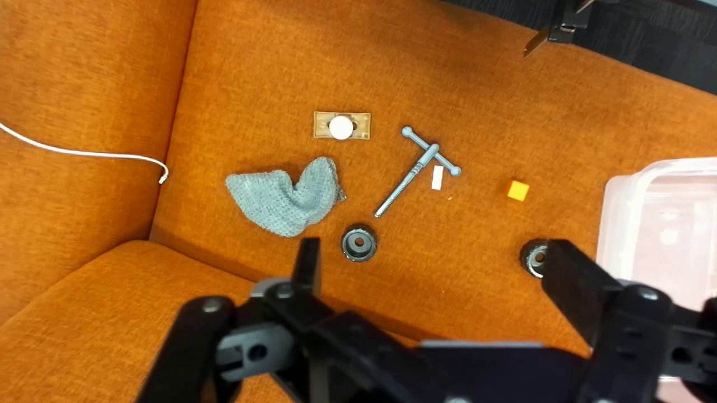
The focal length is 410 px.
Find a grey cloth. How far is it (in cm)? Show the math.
Pixel: (282, 206)
Opposite edges: (241, 209), (342, 189)
Span in pixels = √((342 − 241)² + (209 − 189)²) = 103 px
True span ≈ 17.0 cm
Depth = focal length × true span / span in pixels = 410 × 17.0 / 103 = 67.7 cm
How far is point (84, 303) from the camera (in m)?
0.578
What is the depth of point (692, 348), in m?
0.112
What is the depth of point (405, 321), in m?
0.719
